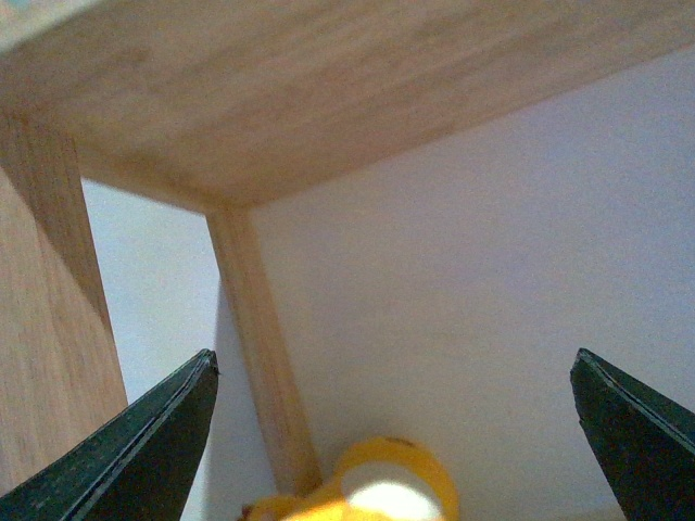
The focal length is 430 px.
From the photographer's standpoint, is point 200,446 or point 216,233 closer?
point 200,446

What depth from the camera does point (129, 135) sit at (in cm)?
24.5

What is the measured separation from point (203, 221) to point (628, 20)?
0.36 meters

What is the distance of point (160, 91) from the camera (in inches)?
8.27

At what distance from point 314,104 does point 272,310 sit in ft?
0.83

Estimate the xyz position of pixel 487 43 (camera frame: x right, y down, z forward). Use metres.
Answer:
(0.081, -0.129, 0.249)

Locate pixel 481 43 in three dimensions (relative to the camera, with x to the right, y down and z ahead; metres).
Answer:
(0.077, -0.128, 0.248)

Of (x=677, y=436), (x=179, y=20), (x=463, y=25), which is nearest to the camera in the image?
(x=677, y=436)

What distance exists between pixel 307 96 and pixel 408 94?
2.97 inches

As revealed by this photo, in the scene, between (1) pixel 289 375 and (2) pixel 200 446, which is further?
(1) pixel 289 375

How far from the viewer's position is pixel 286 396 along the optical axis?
0.44m

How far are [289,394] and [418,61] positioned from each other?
1.095 feet

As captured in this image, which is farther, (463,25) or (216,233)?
(216,233)

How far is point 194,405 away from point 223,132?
0.724 feet

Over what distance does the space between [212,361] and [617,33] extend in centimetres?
32.5

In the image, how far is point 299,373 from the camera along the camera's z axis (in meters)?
0.46

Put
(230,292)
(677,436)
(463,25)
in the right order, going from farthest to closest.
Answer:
(230,292)
(463,25)
(677,436)

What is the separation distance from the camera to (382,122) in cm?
32.6

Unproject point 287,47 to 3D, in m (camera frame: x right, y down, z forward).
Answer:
(-0.029, -0.103, 0.202)

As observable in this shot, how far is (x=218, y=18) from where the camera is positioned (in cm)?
16.9

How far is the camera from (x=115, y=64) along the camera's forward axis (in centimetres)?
18.0

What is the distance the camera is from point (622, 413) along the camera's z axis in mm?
84

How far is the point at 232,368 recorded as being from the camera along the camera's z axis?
0.42 metres
